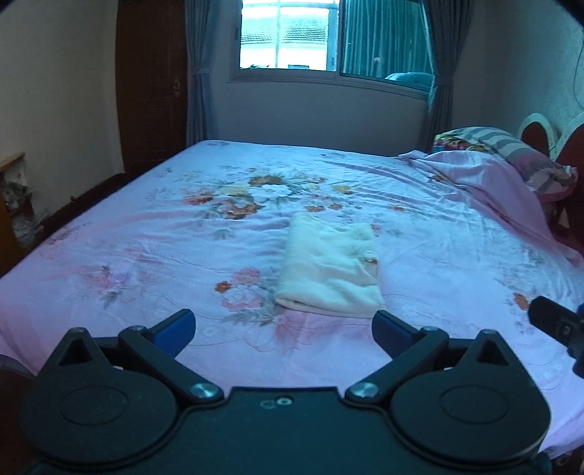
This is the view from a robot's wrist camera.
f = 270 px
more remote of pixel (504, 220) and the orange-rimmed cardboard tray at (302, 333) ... not in this picture
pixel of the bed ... (146, 249)
